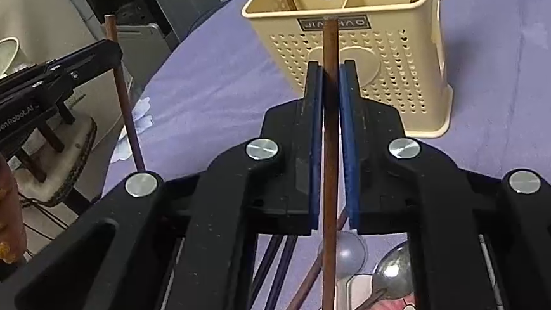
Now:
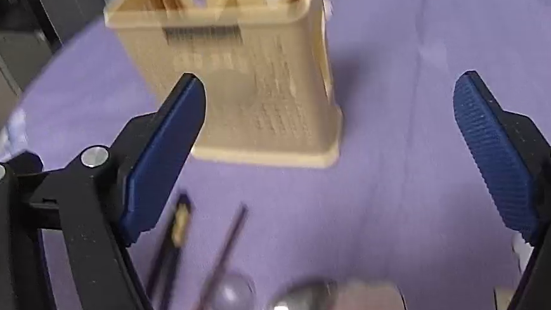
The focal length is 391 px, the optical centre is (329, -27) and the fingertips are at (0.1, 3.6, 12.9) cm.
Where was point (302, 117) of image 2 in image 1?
[420, 96]
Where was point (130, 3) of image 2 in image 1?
out of view
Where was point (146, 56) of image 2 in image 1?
[280, 48]
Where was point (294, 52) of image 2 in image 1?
[416, 39]
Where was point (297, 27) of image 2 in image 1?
[418, 16]
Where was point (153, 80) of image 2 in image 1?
[287, 70]
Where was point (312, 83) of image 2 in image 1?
[430, 66]
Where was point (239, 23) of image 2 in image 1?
[368, 17]
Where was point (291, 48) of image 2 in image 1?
[413, 36]
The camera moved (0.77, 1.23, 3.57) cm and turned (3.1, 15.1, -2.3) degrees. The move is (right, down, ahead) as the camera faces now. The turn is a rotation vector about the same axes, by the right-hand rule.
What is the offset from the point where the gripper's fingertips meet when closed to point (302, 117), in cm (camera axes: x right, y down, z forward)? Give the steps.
Match in image 1: (420, 96)
Lens distortion: small
Without the rotation = (420, 96) rotated by (-3.1, -15.1, 2.3) degrees = (311, 118)
Disparity in x = 311 - 302 = 9 px, too small to triangulate
Estimated depth ~ 25.5 cm
Right of the camera ~ -1.9 cm
Down from the camera ~ 9.9 cm
Offset = (right, down, depth) - fingertips = (-1.9, 9.9, 25.5) - (0.1, 3.6, 12.9) = (-2.0, 6.3, 12.6) cm
Would the fingertips close on that exact spot? no
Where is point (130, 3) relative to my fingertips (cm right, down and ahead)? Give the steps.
Match in image 1: out of view, so can't triangulate
Estimated depth ~ 25.6 cm
Right of the camera ~ -14.4 cm
Down from the camera ~ 2.1 cm
Offset = (right, down, depth) - fingertips = (-14.4, 2.1, 25.6) - (0.1, 3.6, 12.9) = (-14.5, -1.5, 12.7) cm
Would the fingertips close on that exact spot? no
